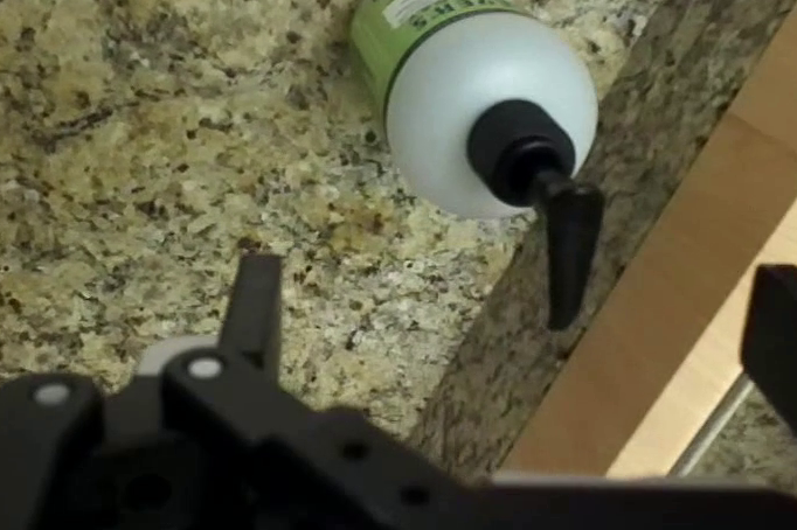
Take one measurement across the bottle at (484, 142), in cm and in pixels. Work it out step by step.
Actual size: about 6.4 cm
Opposite edges: (427, 200), (575, 51)
Apparent size = sqrt((575 - 427)^2 + (200 - 51)^2) = 210 px
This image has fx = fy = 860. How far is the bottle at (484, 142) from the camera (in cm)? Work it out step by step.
Depth = focal length * actual size / apparent size = 860 * 6.4 / 210 = 26.2 cm
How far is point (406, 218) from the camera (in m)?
0.405
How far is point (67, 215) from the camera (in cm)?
38.4
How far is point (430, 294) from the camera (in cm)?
42.4
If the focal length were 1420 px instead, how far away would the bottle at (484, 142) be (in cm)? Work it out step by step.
Depth = focal length * actual size / apparent size = 1420 * 6.4 / 210 = 43.3 cm
